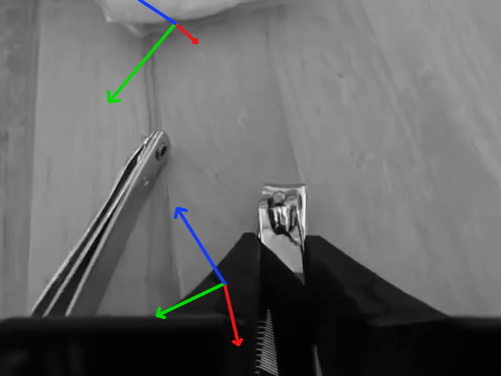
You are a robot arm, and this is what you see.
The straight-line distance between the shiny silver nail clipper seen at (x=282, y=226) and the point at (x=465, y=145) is 7.4 centimetres.
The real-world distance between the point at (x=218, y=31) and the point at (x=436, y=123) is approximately 8.3 centimetres.
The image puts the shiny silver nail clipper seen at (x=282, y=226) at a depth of 9.0 centimetres.
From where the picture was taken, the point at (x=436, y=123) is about 11.6 centimetres away.
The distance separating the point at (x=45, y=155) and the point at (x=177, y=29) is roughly 6.2 centimetres.
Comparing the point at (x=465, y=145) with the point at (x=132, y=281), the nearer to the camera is the point at (x=132, y=281).
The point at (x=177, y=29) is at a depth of 12.0 centimetres.
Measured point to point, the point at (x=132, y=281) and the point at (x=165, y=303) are 1.0 centimetres apart.
